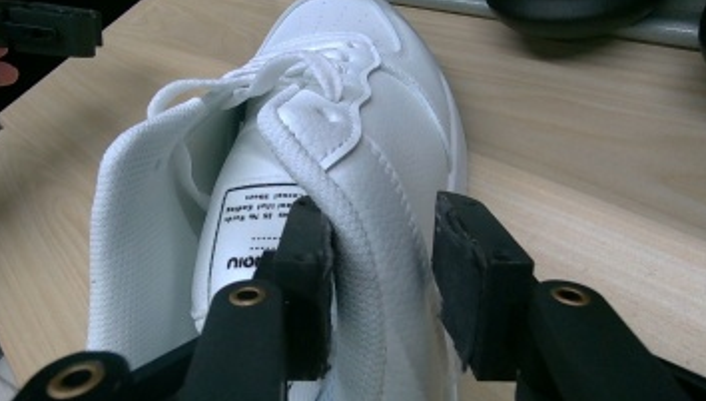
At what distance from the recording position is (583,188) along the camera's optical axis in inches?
7.21

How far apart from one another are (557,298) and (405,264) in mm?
37

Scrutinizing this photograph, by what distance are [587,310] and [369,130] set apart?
75mm

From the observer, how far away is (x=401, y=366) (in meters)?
0.10

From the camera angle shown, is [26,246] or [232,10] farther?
[232,10]

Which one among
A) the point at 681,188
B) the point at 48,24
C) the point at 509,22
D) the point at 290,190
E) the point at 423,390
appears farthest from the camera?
the point at 48,24

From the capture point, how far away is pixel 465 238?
8.2 cm

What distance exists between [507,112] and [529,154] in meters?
0.03

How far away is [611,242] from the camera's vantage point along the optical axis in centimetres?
16.7

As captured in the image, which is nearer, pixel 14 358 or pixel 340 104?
pixel 340 104

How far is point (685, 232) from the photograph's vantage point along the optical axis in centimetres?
16.1

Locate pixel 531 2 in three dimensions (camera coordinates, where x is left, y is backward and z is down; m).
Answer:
(-0.085, -0.205, -0.094)

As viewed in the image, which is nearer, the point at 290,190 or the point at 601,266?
the point at 290,190

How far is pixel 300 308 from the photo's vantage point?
7.4 centimetres

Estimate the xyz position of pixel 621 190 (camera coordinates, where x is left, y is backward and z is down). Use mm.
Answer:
(-109, -178, -4)

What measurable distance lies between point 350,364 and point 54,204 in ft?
0.93

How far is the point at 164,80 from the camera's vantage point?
0.34m

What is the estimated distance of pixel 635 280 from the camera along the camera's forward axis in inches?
6.18

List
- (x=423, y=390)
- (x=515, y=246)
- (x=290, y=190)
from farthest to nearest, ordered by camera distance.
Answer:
1. (x=290, y=190)
2. (x=423, y=390)
3. (x=515, y=246)

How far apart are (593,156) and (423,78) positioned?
0.267 ft

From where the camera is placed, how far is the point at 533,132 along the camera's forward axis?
207 mm

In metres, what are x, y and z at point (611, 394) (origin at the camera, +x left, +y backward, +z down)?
(-0.030, -0.051, 0.023)
